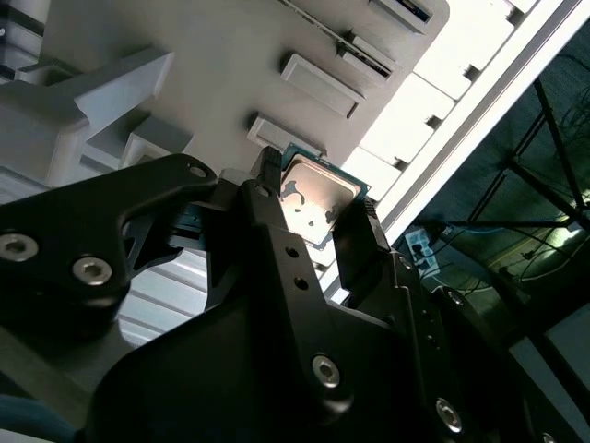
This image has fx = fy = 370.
Is point [193, 93] at a shallower depth than point [300, 224]?
nope
How distant is point [513, 204] from point [525, 410]?
~1.352m
Point [538, 260] — depth?
~1.387m
For point [417, 209] and point [513, 204], whose distance to the camera is larger?
point [513, 204]
Camera-to-point [525, 410] range?
~0.081m
From where this photo was taken, how far away is point [530, 101]?
~1.076m
